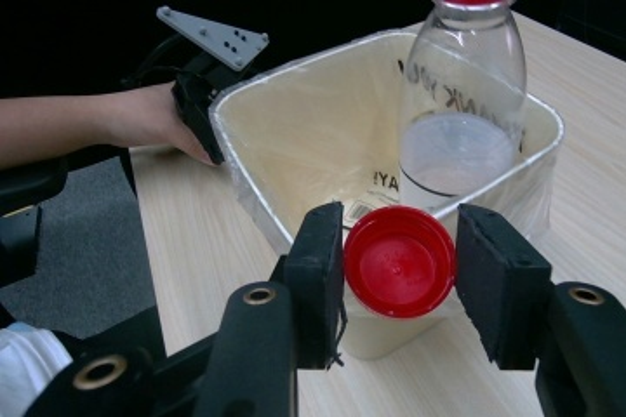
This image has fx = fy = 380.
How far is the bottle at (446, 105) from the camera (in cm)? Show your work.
Physical span ≈ 5.5 cm
Endpoints: (400, 105), (522, 105)
Apparent span = 522 − 400 = 122 px
Distance from the camera = focal length × physical span ÷ apparent span = 380 × 5.5 ÷ 122 = 17.1 cm
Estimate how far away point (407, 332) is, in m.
0.254
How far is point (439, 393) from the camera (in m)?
0.247
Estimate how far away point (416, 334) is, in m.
0.265
